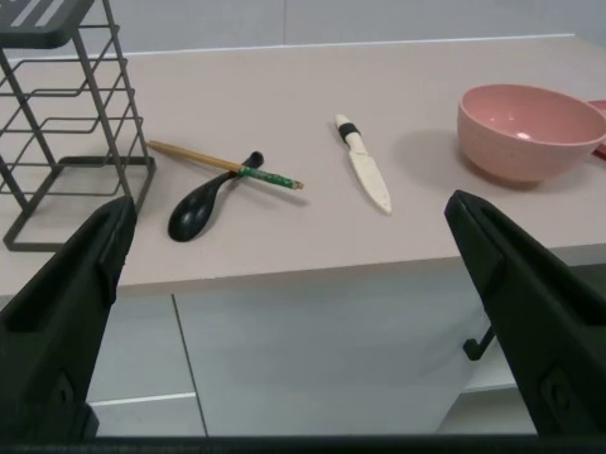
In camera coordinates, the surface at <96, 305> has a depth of 95 mm.
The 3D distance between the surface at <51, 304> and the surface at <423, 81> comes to 727 mm.
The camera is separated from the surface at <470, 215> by 123 mm.
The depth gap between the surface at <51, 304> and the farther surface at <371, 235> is 326 mm.
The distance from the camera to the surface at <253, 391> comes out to 533 mm.
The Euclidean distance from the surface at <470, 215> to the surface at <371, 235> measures 288 mm.
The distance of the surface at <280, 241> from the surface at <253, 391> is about 246 mm.
